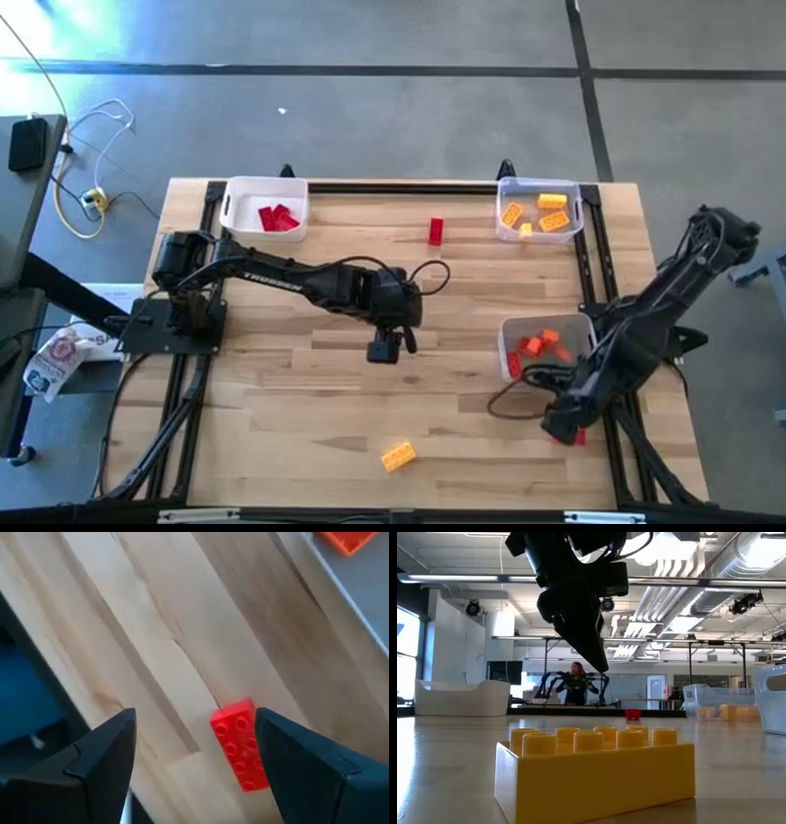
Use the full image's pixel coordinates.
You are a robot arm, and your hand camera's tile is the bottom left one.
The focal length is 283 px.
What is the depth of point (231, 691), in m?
0.216
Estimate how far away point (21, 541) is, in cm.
25.0
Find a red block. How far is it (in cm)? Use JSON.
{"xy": [241, 744], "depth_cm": 20.3}
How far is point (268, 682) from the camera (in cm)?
20.3
